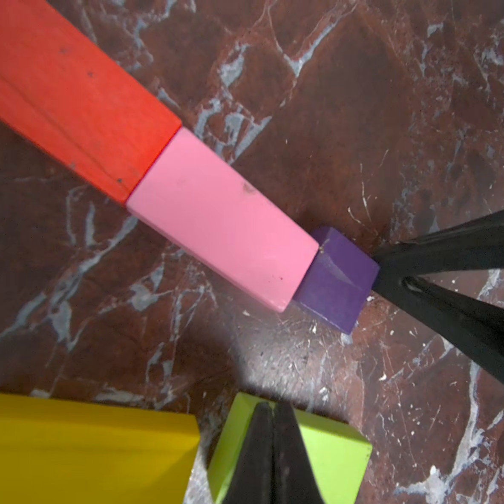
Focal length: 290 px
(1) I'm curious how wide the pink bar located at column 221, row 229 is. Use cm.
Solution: 2.9 cm
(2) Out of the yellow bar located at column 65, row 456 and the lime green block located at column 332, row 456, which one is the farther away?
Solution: the lime green block
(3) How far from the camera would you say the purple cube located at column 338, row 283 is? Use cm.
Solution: 11.1 cm
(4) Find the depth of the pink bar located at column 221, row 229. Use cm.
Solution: 9.2 cm
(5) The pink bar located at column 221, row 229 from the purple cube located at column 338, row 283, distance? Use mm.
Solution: 49 mm
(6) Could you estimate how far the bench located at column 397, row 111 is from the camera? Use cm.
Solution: 14.3 cm
